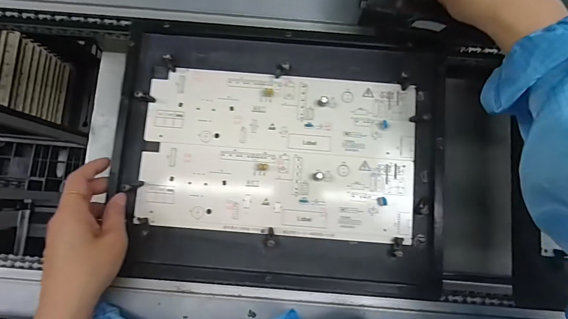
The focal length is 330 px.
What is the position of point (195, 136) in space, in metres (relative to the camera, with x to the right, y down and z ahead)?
(-0.096, -0.025, 0.364)

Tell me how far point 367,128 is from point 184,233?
0.749 feet

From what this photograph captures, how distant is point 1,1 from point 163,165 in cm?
25.7

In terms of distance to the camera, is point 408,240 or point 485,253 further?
point 485,253

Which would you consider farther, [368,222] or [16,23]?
[16,23]

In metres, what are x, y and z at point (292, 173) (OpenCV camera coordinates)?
(0.009, 0.015, 0.361)

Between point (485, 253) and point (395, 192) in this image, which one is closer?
point (395, 192)

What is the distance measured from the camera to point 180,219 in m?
0.353

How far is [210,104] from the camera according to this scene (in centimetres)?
36.8

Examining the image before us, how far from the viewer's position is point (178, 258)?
0.351 m

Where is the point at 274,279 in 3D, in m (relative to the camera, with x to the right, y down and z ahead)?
(-0.009, 0.122, 0.340)

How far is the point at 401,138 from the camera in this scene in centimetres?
36.5

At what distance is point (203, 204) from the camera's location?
0.356m

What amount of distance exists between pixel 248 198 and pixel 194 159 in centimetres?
7.2

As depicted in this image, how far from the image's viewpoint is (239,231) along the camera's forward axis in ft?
1.162

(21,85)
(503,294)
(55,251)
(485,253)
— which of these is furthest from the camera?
(21,85)

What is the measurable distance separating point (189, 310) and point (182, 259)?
0.165 ft

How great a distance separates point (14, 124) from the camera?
62.8 cm

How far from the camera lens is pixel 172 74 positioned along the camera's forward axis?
0.371m

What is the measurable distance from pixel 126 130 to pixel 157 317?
0.195 meters

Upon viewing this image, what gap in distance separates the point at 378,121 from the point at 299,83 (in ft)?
0.316

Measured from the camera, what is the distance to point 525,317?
0.338 meters

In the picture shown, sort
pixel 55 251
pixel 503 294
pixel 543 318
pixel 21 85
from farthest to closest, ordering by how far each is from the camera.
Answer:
pixel 21 85, pixel 503 294, pixel 543 318, pixel 55 251
